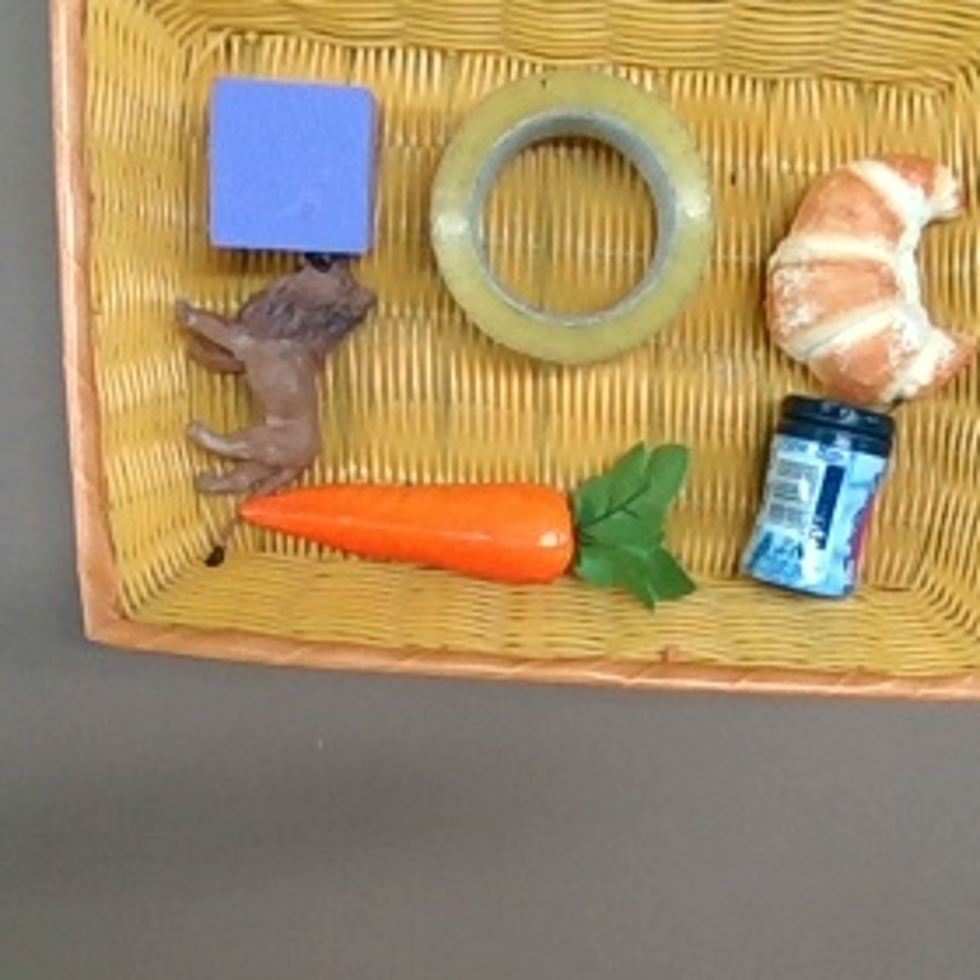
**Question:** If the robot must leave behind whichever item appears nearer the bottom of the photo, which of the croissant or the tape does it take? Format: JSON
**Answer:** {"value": "the tape"}

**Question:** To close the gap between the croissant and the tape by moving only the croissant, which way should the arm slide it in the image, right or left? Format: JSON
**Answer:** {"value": "left"}

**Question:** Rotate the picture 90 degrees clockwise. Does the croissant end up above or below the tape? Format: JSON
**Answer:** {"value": "below"}

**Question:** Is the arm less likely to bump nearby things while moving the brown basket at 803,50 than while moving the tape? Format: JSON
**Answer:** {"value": "no"}

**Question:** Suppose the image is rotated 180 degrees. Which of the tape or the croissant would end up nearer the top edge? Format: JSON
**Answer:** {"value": "the croissant"}

